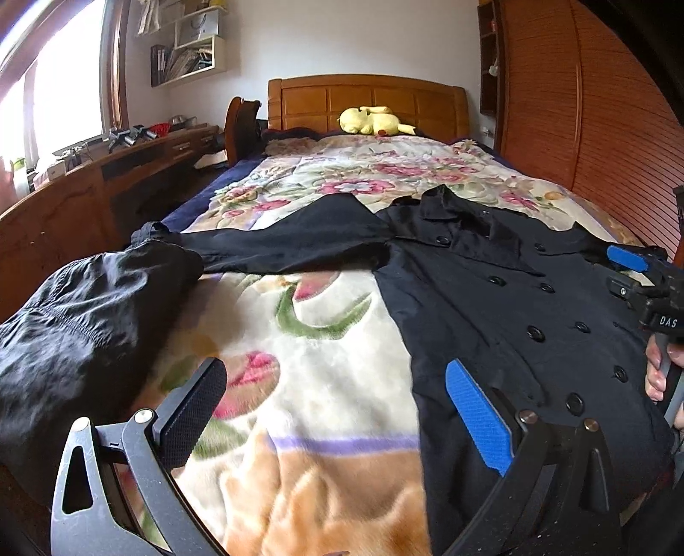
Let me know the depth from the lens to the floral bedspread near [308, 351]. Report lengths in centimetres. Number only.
23.1
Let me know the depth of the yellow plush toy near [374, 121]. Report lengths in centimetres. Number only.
132.9
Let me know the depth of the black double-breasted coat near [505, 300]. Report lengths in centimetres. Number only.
26.5
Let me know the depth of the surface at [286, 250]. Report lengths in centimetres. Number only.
35.4
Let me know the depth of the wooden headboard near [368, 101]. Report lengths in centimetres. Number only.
141.7
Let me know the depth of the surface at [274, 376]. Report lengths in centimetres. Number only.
20.5
